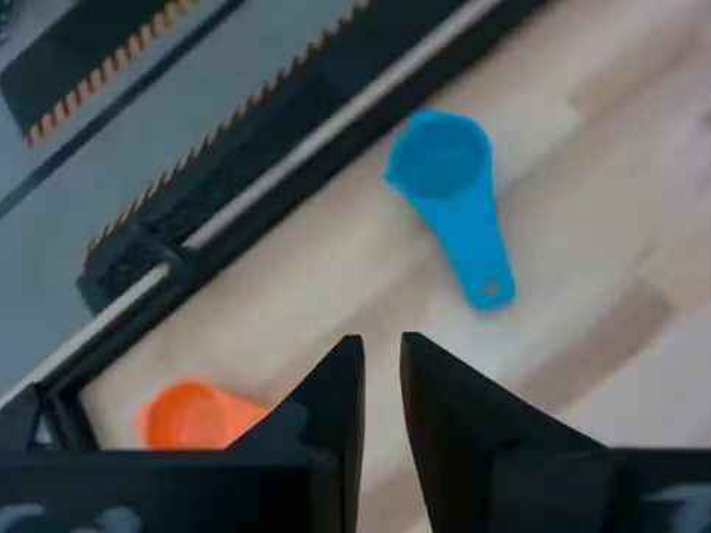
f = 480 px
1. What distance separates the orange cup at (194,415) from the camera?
around 319 millimetres
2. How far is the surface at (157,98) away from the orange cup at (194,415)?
around 1666 millimetres
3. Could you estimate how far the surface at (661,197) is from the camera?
around 307 millimetres
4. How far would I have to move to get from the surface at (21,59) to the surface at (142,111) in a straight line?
around 679 millimetres
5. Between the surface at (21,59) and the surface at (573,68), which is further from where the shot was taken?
the surface at (21,59)
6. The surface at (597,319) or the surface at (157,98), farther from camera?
the surface at (157,98)
